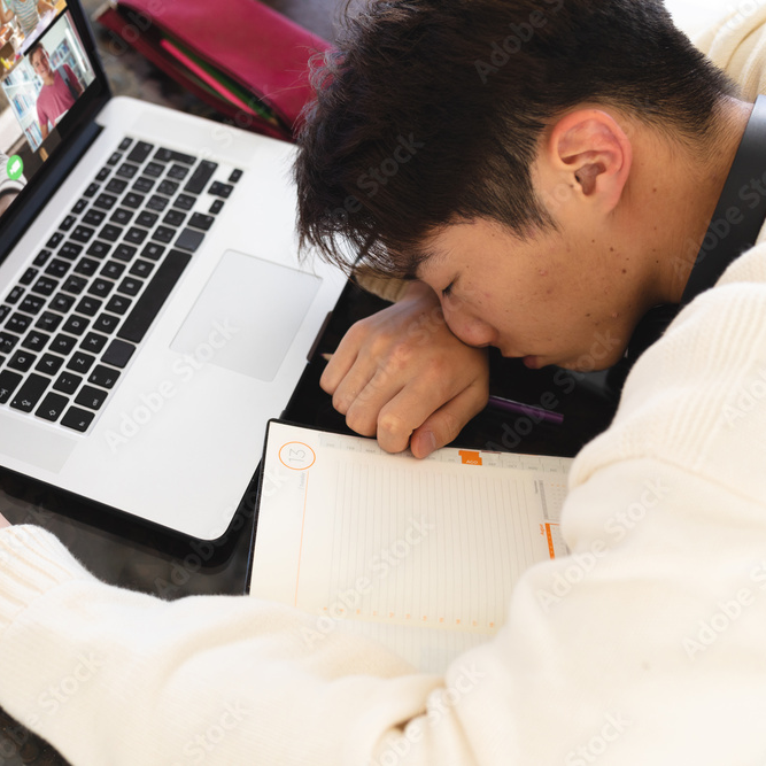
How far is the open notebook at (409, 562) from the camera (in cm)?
62.9
